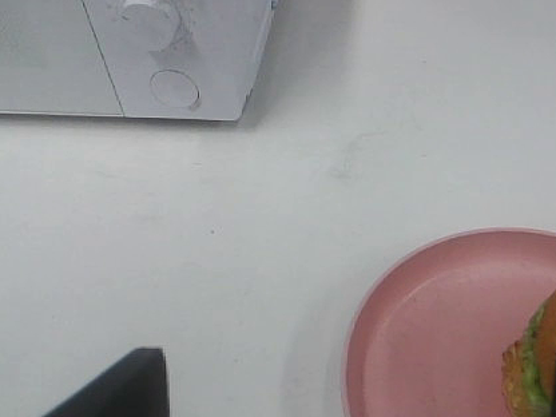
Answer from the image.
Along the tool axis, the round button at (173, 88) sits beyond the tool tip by 41 centimetres.
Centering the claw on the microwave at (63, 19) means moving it 20 centimetres to the left and 4 centimetres up.
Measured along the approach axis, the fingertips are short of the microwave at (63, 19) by 39 centimetres.
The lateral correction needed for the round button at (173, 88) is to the left.
